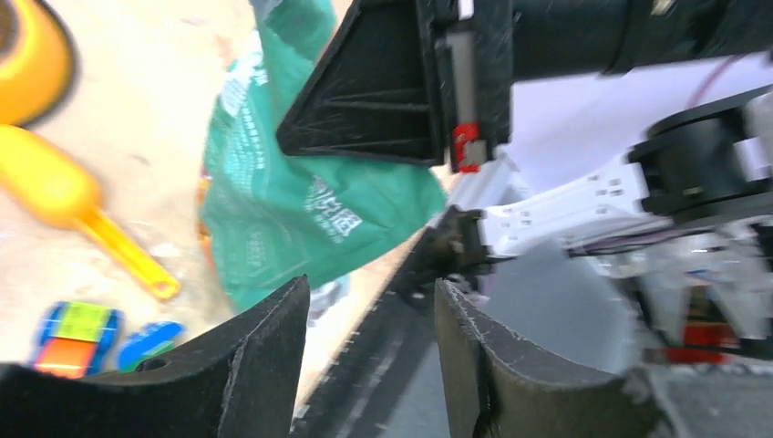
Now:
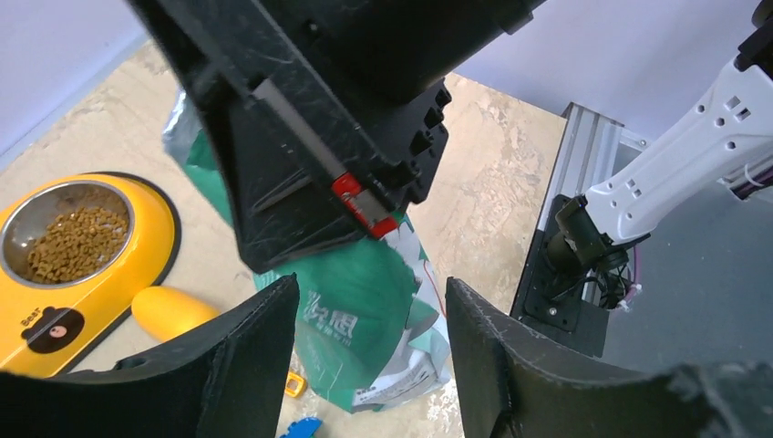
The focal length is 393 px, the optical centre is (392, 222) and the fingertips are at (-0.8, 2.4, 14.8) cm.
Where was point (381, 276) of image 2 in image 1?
[408, 195]
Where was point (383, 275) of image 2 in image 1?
[410, 195]
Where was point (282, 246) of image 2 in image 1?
[330, 141]
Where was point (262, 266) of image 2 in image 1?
[298, 150]
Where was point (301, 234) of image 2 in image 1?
[357, 138]
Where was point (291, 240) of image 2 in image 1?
[343, 140]
